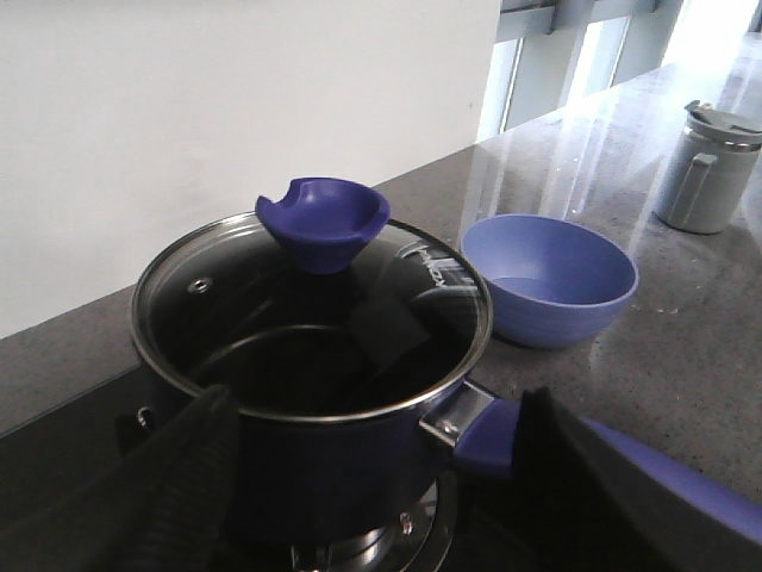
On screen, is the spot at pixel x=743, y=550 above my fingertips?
no

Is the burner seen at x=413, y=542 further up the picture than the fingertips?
no

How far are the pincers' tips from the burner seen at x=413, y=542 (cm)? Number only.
24.0

